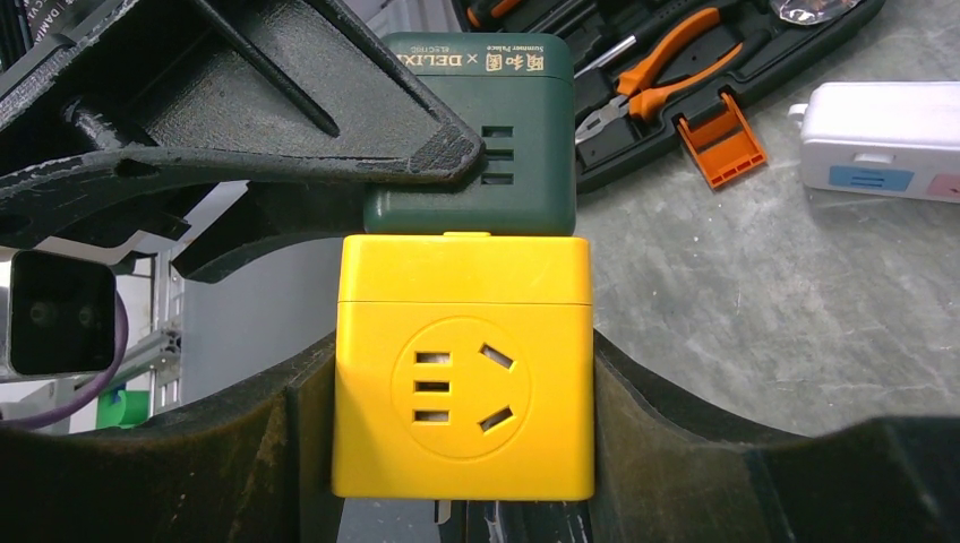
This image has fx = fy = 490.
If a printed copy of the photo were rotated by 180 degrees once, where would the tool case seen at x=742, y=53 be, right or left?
left
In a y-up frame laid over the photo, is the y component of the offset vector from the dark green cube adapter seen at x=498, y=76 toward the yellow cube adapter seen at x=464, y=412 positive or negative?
negative
